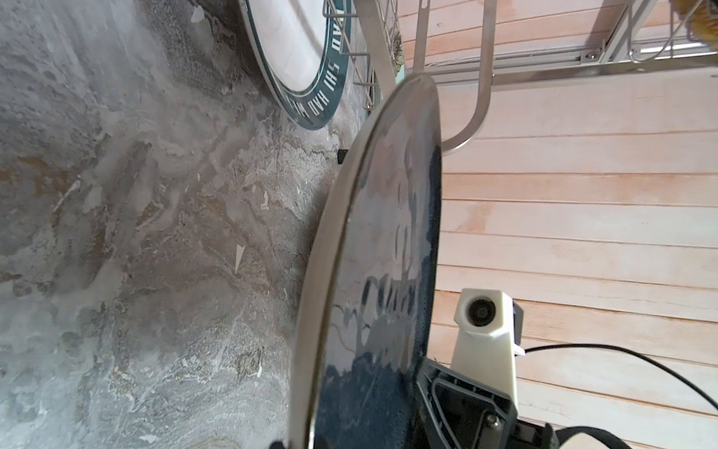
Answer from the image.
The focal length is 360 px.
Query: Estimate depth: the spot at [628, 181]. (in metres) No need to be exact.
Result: 0.78 m.
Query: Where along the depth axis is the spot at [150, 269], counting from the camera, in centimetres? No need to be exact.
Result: 16 cm.
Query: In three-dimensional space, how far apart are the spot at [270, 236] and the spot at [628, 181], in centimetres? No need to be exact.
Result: 76 cm.
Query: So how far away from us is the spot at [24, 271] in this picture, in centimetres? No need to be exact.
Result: 11 cm.
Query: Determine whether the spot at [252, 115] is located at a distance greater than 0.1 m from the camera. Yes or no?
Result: Yes.
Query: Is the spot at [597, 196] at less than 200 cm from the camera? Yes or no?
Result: Yes.
